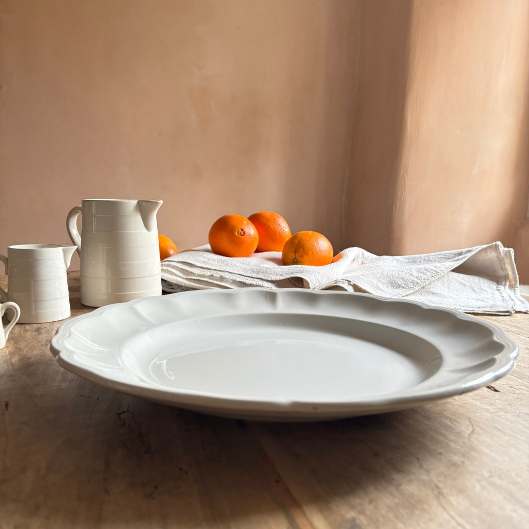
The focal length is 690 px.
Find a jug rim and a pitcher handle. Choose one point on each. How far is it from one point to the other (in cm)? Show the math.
Jug rim: at (122, 199), depth ≈ 94.2 cm
Pitcher handle: at (74, 227), depth ≈ 95.2 cm
Gap in the image plane ≈ 7.8 cm
Depth gap = 95.2 − 94.2 = 1.0 cm
Distance = √(gap in the image plane² + depth gap²) = √(7.8² + 1.0²) = 7.9 cm
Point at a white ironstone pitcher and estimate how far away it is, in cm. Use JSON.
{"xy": [117, 249], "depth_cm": 88.2}
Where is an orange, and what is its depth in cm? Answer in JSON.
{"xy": [233, 236], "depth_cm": 109.4}
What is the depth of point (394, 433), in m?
0.584
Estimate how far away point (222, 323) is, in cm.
75.8
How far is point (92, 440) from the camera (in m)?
0.576
